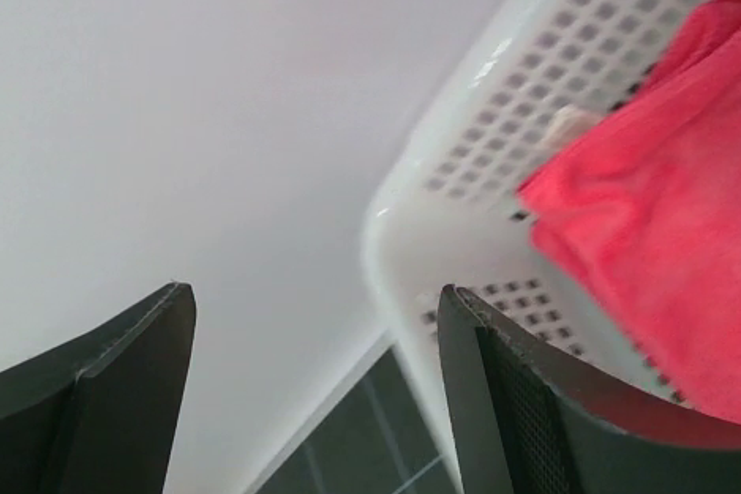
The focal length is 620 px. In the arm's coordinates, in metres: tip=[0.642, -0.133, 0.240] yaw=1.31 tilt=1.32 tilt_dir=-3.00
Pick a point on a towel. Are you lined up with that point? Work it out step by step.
Towel: at (681, 210)
Spot straight below the gripper: (706, 330)
Error right in the picture ≈ -0.002 m
Error up in the picture ≈ 0.050 m
Picture right, in the arm's axes = (cos(yaw), sin(yaw)) = (cos(1.31), sin(1.31)) = (0.258, 0.966)
Picture up, in the arm's axes = (-sin(yaw), cos(yaw)) = (-0.966, 0.258)
Move = error right × picture right + error up × picture up = -0.002 × (0.258, 0.966) + 0.050 × (-0.966, 0.258) = (-0.049, 0.011) m
New position = tip + move = (0.642, -0.133) + (-0.049, 0.011) = (0.593, -0.122) m
Distance to move = √((-0.049)² + 0.011²) = 0.050 m
Lined up (within 0.02 m)? 0.050 ≥ 0.02, so no
